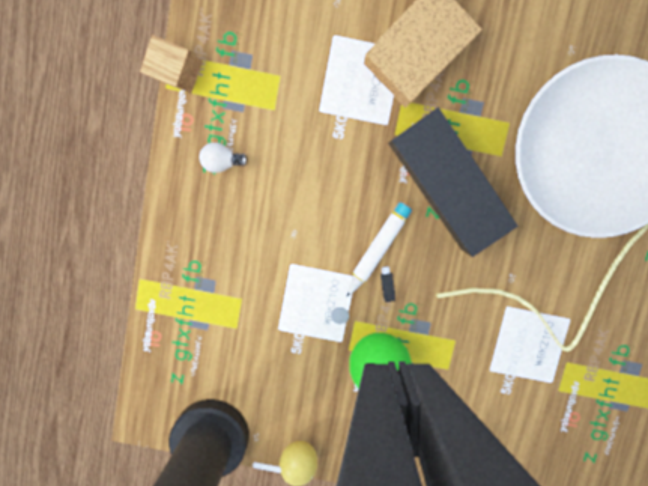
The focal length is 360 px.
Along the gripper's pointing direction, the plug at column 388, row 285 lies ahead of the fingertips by 0.289 m.
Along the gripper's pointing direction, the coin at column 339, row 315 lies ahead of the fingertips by 0.293 m.
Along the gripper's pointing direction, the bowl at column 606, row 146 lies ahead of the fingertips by 0.287 m.
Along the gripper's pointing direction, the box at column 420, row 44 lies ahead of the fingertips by 0.259 m.
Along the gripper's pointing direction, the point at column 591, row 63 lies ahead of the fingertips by 0.251 m.
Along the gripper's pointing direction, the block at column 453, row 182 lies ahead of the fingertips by 0.257 m.
